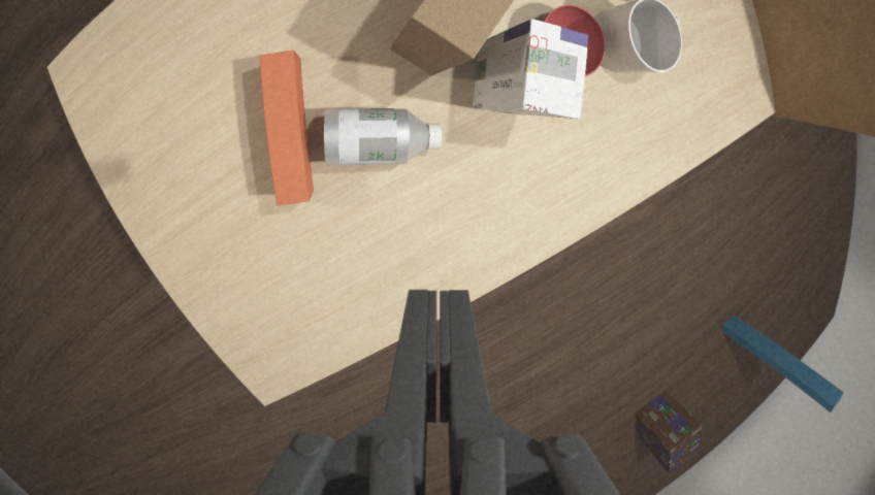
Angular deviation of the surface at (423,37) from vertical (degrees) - 0°
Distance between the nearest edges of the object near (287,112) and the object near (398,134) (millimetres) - 21 mm
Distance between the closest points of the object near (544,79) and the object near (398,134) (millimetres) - 53 mm
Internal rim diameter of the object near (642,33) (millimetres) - 95 mm
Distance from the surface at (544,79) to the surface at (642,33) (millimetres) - 298 mm
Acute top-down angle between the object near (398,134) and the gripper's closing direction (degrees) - 2°
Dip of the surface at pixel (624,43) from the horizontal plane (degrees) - 90°
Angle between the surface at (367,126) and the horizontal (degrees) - 24°
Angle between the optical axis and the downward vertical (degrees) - 24°
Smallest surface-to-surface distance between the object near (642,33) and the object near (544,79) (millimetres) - 107 mm
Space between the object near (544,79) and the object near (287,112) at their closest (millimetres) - 201 mm
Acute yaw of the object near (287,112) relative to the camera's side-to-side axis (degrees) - 87°
